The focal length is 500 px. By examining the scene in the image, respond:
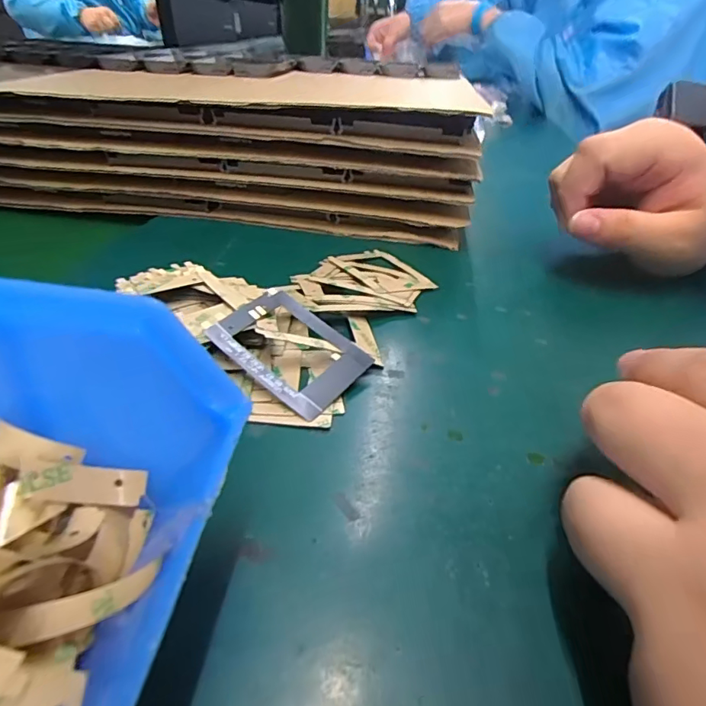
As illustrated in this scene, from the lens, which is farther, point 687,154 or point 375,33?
point 375,33

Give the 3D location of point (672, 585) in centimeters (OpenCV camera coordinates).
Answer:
(5.4, 3.9, 8.5)

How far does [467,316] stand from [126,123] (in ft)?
0.754

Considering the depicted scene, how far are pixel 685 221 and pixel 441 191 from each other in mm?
131

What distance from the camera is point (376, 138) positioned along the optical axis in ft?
0.970

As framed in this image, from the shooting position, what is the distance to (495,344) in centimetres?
22.0

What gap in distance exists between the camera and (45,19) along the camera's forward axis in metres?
1.635

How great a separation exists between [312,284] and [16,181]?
0.744ft

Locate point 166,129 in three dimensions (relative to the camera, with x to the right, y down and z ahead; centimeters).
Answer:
(-11.1, -13.3, 29.6)

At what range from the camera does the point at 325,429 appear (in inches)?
6.60

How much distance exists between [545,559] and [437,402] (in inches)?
2.55

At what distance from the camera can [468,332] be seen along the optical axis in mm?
228

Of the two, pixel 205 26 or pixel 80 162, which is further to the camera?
pixel 205 26

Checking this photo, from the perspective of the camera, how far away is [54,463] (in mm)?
111

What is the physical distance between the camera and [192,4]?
0.950 meters

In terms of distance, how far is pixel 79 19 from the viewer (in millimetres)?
1610

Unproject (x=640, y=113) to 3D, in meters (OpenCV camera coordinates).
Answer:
(0.433, -0.360, 0.750)

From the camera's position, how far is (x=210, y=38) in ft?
3.453

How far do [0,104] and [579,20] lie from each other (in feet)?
2.829

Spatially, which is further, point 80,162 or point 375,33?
point 375,33

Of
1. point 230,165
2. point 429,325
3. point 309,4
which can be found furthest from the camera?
point 309,4

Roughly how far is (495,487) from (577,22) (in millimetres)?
935

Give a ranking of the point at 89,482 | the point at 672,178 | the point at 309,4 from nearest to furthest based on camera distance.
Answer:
1. the point at 89,482
2. the point at 672,178
3. the point at 309,4
